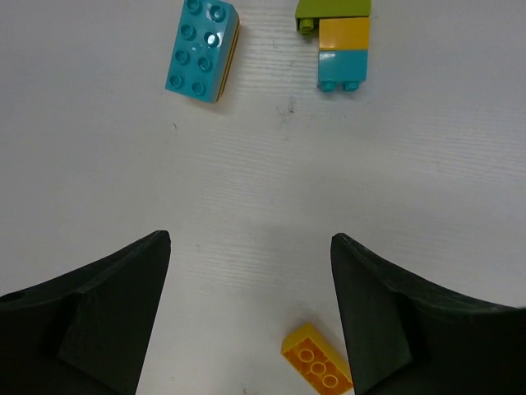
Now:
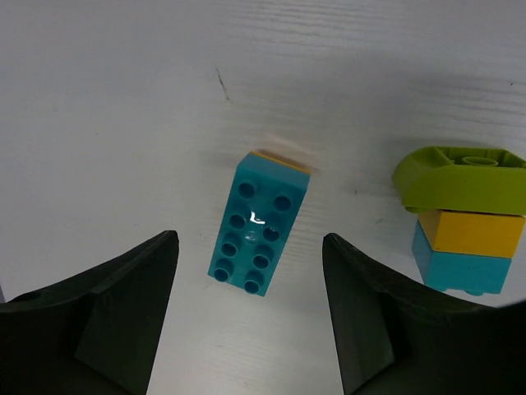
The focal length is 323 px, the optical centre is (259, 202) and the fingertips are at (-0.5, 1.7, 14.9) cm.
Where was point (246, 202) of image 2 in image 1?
[193, 17]
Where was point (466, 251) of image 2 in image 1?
[339, 48]
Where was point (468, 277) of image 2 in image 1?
[344, 69]
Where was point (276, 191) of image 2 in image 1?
[211, 2]
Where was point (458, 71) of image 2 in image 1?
out of view
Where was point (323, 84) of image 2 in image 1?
out of view
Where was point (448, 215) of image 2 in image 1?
[324, 21]
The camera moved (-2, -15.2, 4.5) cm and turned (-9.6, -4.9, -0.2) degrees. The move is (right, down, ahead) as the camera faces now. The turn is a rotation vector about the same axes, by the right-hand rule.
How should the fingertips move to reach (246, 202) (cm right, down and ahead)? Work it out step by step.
In image 1: (193, 17)
Lens distortion: small
With the camera's turn undone = (193, 17) rotated by (9.6, 4.9, 0.2) degrees = (216, -60)
Parallax in y = -60 - 202 = -262 px
Pixels from centre = -60 - 202 = -262 px
Depth = (focal length * move down - pixels from centre * move ahead) / parallax = (323 * (-15.2) - (-262) * 4.5) / (-262) = (-4909.6 - (-1179)) / (-262) = -3730.6 / (-262) = 14.2 cm
Right of the camera = (x - centre x) * depth / focal length = (246 - 259) * 14.2 / 323 = -0.6 cm
Down from the camera = (y - centre y) * depth / focal length = (202 - 202) * 14.2 / 323 = 0.0 cm
From the fingertips = (right, down, depth) - fingertips = (-0.6, 0.0, 14.2) - (-0.5, 1.7, 14.9) = (-0.1, -1.7, -0.7) cm
Between the fingers? maybe
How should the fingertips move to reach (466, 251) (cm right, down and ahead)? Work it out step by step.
In image 1: (339, 48)
Lens distortion: small
With the camera's turn undone = (339, 48) rotated by (9.6, 4.9, 0.2) degrees = (380, -30)
Parallax in y = -30 - 251 = -281 px
Pixels from centre = -30 - 202 = -232 px
Depth = (focal length * move down - pixels from centre * move ahead) / parallax = (323 * (-15.2) - (-232) * 4.5) / (-281) = (-4909.6 - (-1044)) / (-281) = -3865.6 / (-281) = 13.8 cm
Right of the camera ≈ 9.0 cm
Down from the camera ≈ 2.1 cm
From the fingertips = (right, down, depth) - fingertips = (9.0, 2.1, 13.8) - (-0.5, 1.7, 14.9) = (9.5, 0.4, -1.1) cm
Between the fingers? no
